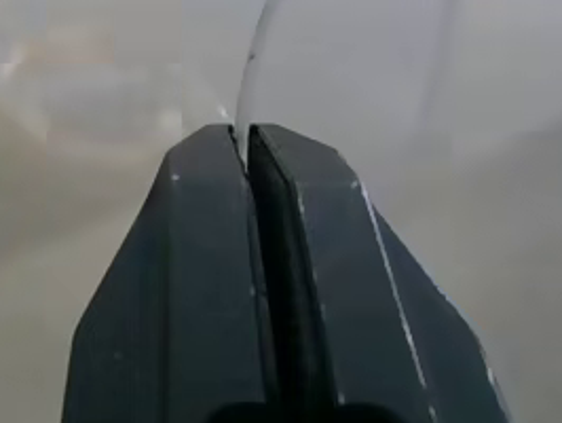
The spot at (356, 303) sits 2.6 inches from the camera.
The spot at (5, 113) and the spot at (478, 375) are 8.1 inches apart.
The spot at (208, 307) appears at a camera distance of 2.5 inches.
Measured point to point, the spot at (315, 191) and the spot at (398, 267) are 0.4 inches apart.
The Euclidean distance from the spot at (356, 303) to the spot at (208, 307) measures 0.4 inches.
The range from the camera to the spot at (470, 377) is 2.6 inches.
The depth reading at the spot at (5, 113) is 9.5 inches.
